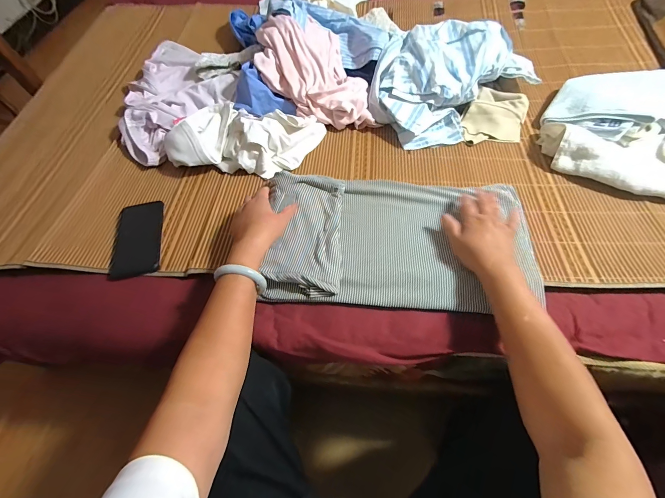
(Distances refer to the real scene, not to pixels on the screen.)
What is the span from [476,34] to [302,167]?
0.473 m

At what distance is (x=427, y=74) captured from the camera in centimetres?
64.1

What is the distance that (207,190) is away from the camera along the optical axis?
24.94 inches

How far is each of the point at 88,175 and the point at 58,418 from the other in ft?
2.416

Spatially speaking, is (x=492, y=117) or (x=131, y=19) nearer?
(x=492, y=117)

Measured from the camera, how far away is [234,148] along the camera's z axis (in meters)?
0.624

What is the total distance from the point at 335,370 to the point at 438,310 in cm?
23.3

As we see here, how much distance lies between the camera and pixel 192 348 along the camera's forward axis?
37.8cm

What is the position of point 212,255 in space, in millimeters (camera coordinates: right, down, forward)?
(-213, 11, 548)

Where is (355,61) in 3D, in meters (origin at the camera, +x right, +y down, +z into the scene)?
(0.058, -0.469, 0.772)

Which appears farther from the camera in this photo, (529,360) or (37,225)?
(37,225)

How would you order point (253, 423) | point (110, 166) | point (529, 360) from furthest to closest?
point (110, 166)
point (253, 423)
point (529, 360)

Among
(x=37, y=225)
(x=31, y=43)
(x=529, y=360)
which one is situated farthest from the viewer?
(x=31, y=43)

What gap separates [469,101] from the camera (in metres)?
0.691

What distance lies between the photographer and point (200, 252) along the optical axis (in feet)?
1.827

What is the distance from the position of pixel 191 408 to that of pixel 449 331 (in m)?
0.357

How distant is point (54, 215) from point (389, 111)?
0.710m

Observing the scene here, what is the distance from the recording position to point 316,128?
0.691 metres

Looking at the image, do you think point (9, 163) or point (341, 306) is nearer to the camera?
point (341, 306)

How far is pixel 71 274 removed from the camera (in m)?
0.537

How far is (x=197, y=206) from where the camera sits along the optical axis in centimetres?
61.2

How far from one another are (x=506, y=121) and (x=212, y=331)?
723mm

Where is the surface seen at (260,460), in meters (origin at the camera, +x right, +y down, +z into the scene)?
(-0.105, 0.308, 0.449)
